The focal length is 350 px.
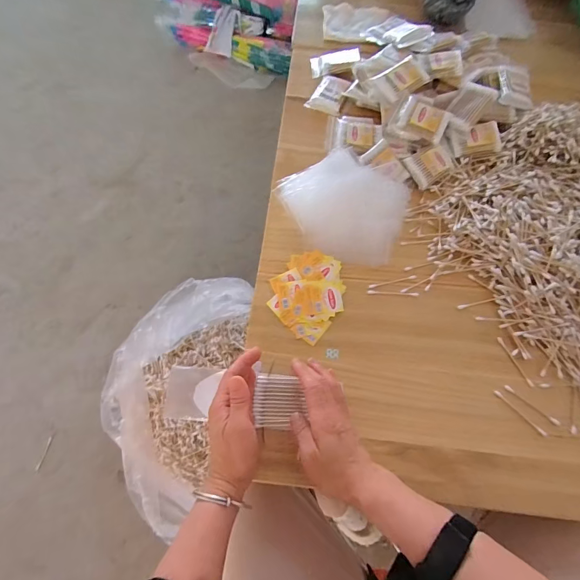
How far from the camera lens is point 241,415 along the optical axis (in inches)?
13.82

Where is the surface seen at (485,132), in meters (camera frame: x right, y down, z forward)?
(0.303, -0.244, 0.547)

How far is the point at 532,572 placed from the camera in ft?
0.905

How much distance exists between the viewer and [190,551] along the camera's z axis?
298mm

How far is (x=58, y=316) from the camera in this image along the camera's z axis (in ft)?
3.354

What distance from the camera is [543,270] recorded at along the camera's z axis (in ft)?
1.487

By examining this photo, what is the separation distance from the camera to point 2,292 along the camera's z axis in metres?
1.040

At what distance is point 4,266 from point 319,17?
1.098 meters

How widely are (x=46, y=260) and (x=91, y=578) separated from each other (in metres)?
0.851

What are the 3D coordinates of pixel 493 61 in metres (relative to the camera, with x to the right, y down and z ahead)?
(0.349, -0.392, 0.604)

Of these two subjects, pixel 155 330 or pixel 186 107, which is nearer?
pixel 155 330

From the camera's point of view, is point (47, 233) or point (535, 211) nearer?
point (535, 211)

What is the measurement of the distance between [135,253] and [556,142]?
1.036 m

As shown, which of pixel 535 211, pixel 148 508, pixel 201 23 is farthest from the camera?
pixel 201 23

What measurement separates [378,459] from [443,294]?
233 millimetres

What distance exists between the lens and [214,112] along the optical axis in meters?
1.194

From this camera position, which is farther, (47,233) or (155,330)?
(47,233)

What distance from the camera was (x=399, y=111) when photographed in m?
0.551

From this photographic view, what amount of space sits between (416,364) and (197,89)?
1.220 meters

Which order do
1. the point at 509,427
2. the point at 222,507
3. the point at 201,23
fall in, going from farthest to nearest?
the point at 201,23 → the point at 509,427 → the point at 222,507

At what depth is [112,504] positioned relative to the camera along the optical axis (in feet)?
2.778

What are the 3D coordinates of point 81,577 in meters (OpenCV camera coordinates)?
(-0.479, 0.660, 0.808)

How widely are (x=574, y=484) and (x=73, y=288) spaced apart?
1186 millimetres
